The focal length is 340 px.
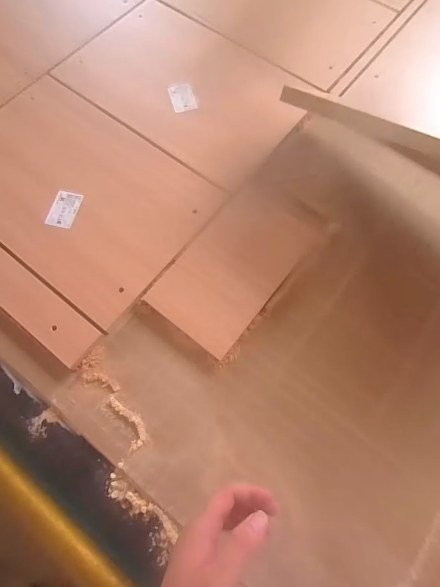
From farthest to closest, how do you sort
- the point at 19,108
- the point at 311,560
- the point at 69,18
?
the point at 69,18 → the point at 19,108 → the point at 311,560

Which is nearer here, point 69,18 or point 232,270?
point 232,270

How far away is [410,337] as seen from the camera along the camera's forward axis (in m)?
0.474

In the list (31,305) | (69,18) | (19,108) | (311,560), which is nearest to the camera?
(311,560)

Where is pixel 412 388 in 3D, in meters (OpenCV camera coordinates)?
(0.257, 0.127, 0.451)

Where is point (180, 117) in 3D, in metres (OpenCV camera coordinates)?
(-0.068, -0.304, 0.581)

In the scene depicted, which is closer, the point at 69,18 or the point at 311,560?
the point at 311,560

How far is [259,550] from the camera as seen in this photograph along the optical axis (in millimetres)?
380

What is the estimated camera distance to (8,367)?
0.453 m

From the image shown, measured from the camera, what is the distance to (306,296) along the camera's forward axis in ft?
1.562

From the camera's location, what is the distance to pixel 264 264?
0.484 metres

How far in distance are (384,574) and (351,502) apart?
2.89 inches

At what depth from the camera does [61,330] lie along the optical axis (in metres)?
0.450

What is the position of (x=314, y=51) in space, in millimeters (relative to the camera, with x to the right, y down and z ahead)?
(177, -451, 628)

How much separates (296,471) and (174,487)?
0.148 m

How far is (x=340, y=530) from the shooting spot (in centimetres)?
39.1

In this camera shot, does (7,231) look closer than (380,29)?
Yes

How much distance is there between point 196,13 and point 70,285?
59.3 centimetres

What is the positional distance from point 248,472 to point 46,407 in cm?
27.1

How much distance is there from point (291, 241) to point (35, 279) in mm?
367

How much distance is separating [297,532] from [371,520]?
88mm

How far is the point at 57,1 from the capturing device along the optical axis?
2.085ft

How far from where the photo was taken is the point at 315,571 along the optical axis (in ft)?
1.234
